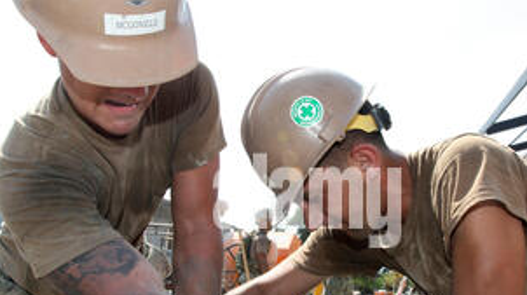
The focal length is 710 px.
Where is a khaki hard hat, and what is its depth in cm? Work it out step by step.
Position in the image: (297, 121)
Endpoints: (253, 164), (344, 75)
Apparent span = √((344 - 253)² + (164 - 75)²) = 127 px
Real span ≈ 23.4 cm
Depth = focal length × real span / apparent span = 710 × 23.4 / 127 = 130.8 cm
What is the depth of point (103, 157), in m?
1.286
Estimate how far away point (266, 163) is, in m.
1.331
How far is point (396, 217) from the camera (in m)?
1.346
